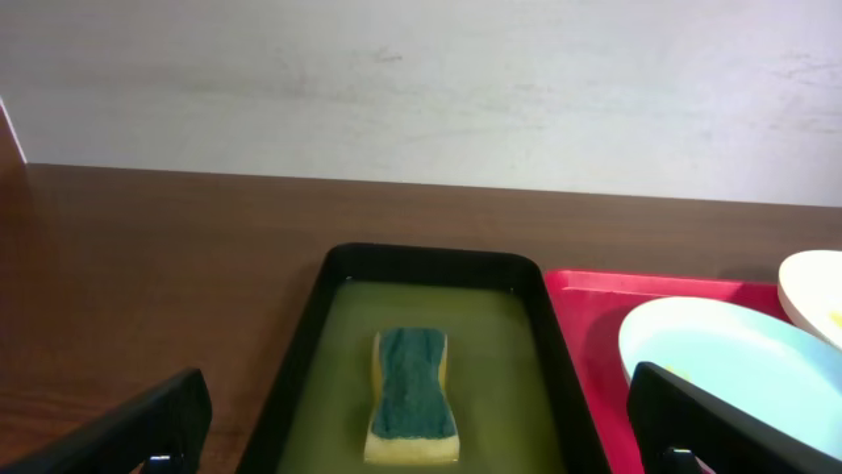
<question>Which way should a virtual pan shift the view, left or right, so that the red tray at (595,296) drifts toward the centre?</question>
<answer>right</answer>
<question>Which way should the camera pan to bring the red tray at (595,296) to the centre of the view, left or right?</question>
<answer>right</answer>
